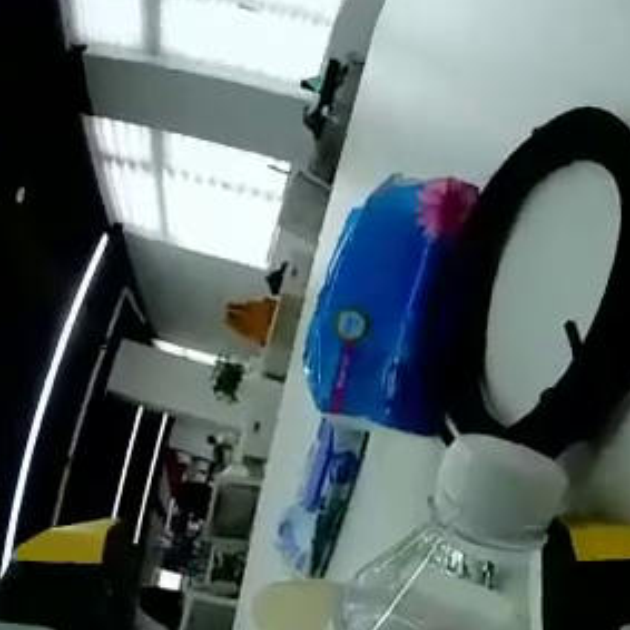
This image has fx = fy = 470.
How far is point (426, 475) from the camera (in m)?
0.224
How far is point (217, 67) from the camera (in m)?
2.559
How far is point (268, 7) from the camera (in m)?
2.151
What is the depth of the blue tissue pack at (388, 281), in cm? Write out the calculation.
Actual size ~ 13.3 cm
Endpoints: (367, 420), (405, 178)
Size in the image = sqrt((405 - 367)**2 + (420 - 178)**2) = 245 px
Distance from the camera = focal length * actual size / size in the image = 470 * 13.3 / 245 = 25.5 cm
